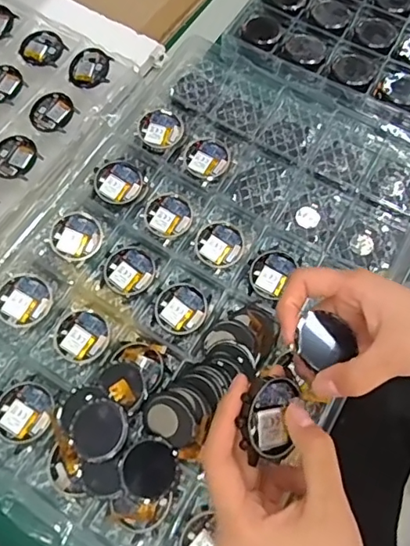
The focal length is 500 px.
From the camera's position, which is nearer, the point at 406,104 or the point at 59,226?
the point at 59,226

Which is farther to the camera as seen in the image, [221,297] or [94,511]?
[221,297]

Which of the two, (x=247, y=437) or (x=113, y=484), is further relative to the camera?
(x=113, y=484)

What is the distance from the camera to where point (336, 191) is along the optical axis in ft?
1.560

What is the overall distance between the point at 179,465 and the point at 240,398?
132mm

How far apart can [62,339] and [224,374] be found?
141mm

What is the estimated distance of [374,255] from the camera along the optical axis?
453 millimetres

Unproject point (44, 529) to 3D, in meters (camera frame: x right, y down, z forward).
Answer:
(-0.111, 0.178, 0.390)

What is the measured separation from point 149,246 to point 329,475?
0.258 m

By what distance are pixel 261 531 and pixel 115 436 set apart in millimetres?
157

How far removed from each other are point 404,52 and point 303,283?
37.8 cm

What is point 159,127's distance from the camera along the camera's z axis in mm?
496

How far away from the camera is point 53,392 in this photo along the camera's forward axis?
42.6 centimetres

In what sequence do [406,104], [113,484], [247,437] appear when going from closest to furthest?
1. [247,437]
2. [113,484]
3. [406,104]

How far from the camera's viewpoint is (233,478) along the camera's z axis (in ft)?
0.935

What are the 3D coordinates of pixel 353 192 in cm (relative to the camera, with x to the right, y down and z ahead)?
(14.3, -7.7, 47.0)

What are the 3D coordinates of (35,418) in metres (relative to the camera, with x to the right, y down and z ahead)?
(-0.130, 0.111, 0.419)

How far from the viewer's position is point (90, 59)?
50.9 cm

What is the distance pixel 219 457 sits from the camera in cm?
28.9

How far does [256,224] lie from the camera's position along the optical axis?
47.6cm

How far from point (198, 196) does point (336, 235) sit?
13.8 cm

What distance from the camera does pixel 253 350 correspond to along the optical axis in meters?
0.416

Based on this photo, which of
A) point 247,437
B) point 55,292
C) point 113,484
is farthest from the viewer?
point 55,292
